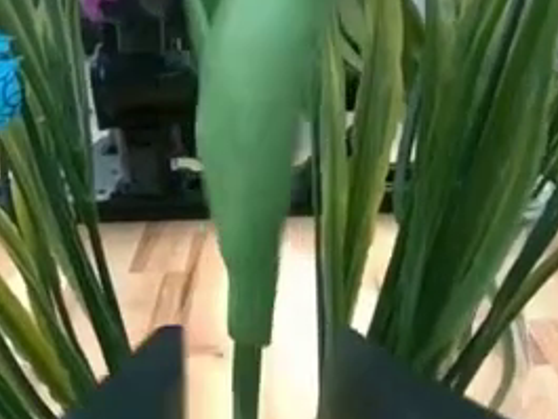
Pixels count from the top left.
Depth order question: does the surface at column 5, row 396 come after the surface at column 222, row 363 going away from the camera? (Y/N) N
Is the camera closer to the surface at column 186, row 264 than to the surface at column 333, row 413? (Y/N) N
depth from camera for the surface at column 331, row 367 Roughly 9.7 centimeters
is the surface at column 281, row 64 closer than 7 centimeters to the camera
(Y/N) N
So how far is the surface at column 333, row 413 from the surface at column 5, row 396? Roughly 6.8 centimeters
